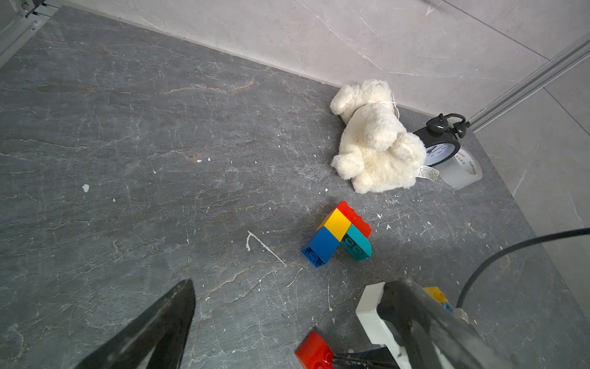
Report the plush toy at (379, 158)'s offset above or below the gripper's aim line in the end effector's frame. 50 mm down.
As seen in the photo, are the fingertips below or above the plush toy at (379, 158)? Below.
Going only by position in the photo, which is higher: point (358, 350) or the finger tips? The finger tips.
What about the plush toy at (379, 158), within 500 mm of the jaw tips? Yep.
